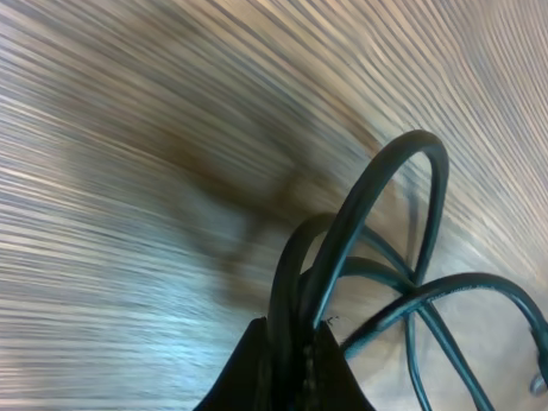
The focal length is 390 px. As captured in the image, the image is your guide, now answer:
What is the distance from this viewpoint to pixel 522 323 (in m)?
0.355

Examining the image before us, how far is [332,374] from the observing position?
0.217 feet

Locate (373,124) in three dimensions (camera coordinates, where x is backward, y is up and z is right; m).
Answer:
(-0.133, 0.028, 0.035)

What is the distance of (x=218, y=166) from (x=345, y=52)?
0.050 meters

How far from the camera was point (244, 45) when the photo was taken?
0.320 ft

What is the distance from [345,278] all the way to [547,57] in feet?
0.441

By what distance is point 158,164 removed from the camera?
10.2 cm

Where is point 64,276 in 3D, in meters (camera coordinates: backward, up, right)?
(-0.104, -0.019, -0.055)

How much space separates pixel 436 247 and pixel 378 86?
108 mm

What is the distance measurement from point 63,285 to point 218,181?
5.0 centimetres

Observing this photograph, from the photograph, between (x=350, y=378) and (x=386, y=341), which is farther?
(x=386, y=341)

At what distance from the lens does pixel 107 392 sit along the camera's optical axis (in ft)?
0.435

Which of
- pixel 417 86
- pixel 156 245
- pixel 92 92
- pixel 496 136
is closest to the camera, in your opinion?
pixel 92 92

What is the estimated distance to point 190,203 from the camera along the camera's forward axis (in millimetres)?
112

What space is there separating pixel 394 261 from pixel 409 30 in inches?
3.97

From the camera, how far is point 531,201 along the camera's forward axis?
9.12 inches

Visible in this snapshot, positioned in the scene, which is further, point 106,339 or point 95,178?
point 106,339

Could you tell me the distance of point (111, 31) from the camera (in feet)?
0.270

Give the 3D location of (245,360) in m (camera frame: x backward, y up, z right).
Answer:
(-0.072, -0.029, -0.005)

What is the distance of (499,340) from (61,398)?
1.161ft

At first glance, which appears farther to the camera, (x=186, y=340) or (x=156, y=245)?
(x=186, y=340)

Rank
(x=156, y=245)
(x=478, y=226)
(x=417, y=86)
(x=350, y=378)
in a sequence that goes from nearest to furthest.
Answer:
(x=350, y=378)
(x=156, y=245)
(x=417, y=86)
(x=478, y=226)

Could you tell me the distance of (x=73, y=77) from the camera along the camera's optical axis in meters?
0.083
